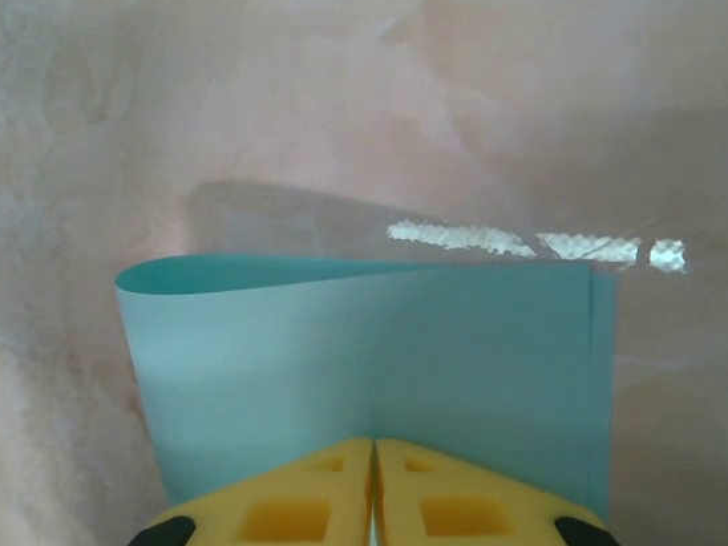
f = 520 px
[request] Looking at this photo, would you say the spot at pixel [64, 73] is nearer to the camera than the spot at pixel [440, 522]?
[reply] no
